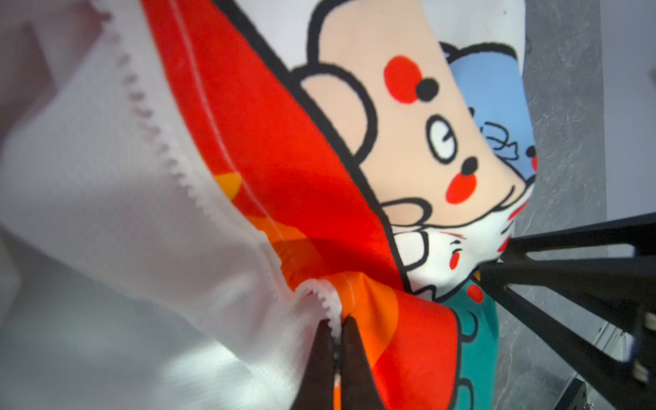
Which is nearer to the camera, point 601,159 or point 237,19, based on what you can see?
point 237,19

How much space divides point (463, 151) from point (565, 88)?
301 millimetres

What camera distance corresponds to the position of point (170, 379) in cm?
9.7

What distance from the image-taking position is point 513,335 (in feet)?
0.764

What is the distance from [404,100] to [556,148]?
295 mm

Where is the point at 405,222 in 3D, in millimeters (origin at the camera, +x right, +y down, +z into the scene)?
(32, 9, 103)

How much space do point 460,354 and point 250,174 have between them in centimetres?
11.7

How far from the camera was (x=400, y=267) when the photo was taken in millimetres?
117

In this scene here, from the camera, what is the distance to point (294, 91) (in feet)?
0.218

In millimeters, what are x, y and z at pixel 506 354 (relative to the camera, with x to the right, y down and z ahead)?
(173, 142, 228)

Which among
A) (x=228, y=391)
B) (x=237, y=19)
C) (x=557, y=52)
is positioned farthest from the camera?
(x=557, y=52)

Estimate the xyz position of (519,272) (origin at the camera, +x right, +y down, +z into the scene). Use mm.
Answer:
(99, 35, 122)

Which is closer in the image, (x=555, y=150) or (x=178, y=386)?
(x=178, y=386)

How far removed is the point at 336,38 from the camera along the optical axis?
0.231ft

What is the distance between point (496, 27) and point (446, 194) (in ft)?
0.250

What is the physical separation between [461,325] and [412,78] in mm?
109

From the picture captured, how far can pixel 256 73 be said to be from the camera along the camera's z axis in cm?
6.3

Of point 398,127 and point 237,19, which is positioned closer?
point 237,19

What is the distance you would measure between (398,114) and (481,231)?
0.073m

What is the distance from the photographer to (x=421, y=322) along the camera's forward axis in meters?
0.103

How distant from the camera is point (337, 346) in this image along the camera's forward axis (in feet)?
0.252

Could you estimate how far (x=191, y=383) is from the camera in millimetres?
100

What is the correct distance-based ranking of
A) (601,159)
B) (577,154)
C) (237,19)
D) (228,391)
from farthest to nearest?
(601,159)
(577,154)
(228,391)
(237,19)
